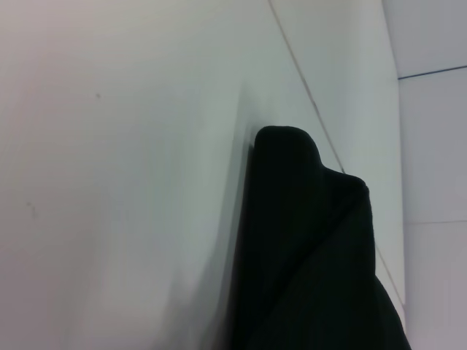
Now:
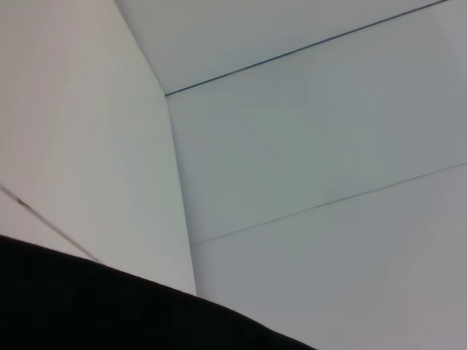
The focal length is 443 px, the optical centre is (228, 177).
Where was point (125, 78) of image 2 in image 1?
[381, 67]
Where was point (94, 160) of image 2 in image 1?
[367, 142]
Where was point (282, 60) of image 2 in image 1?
out of view
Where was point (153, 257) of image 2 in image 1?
[386, 228]
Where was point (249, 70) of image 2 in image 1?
out of view
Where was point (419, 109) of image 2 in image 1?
out of view
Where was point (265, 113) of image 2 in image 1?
out of view
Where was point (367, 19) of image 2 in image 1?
out of view
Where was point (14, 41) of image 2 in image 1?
[343, 47]
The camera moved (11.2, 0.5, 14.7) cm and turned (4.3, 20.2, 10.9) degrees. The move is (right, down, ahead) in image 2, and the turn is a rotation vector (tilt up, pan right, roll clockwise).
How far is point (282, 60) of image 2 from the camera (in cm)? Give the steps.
In image 1: out of view, so can't triangulate
Depth by eye ≈ 101.1 cm
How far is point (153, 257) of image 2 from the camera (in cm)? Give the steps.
In image 1: (386, 228)
Lens distortion: small
With the camera's turn undone = (386, 228) rotated by (-4.3, -20.2, -10.9) degrees = (234, 243)
Parallax in x = 234 - 153 = 81 px
Pixels from centre = 234 - 228 = 6 px
Depth = (focal length × move right - pixels from centre × move ahead) / parallax = (443 × 11.2 - 6 × 14.7) / 81 = (4961.6 - 88.2) / 81 = 4873.4 / 81 = 60.2 cm
